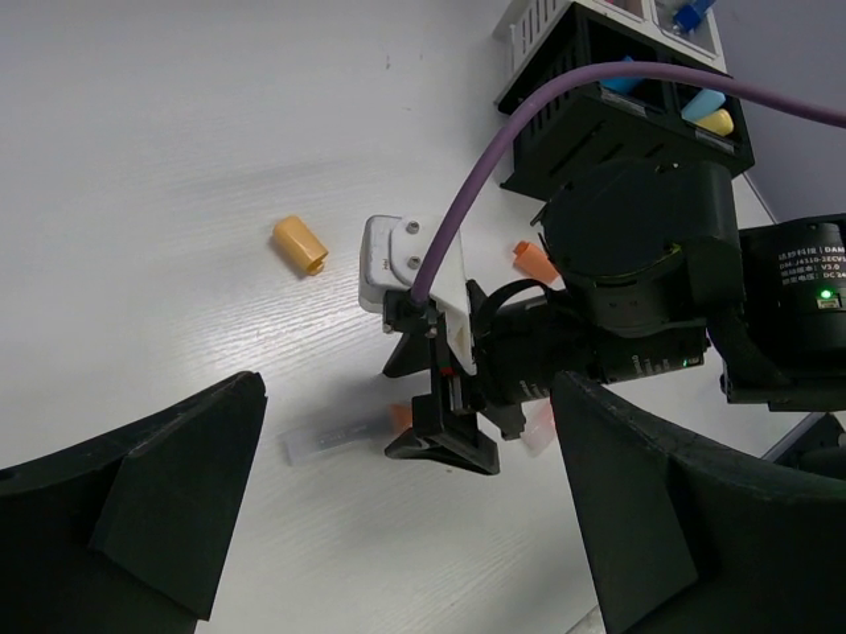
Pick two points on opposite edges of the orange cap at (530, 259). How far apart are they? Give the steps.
Real size ≈ 4.5 cm
Edges: (517, 246), (552, 281)
Size in pixels = √((552 - 517)² + (281 - 246)²) = 49 px
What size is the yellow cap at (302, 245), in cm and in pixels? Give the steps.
Real size ≈ 4.6 cm
Edges: (280, 222), (323, 268)
Size in pixels = √((323 - 280)² + (268 - 222)²) = 63 px
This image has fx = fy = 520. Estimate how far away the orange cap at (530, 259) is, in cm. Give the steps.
Distance from the camera = focal length × real size / size in pixels = 520 × 4.5 / 49 = 47.8 cm
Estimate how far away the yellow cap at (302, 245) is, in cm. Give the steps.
Distance from the camera = focal length × real size / size in pixels = 520 × 4.6 / 63 = 38.0 cm
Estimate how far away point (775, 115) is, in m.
0.69
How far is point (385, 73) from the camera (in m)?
0.49
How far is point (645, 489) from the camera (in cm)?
8.8
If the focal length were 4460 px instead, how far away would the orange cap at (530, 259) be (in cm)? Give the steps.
Distance from the camera = focal length × real size / size in pixels = 4460 × 4.5 / 49 = 409.6 cm
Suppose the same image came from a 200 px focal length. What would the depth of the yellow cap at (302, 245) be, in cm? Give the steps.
Distance from the camera = focal length × real size / size in pixels = 200 × 4.6 / 63 = 14.6 cm
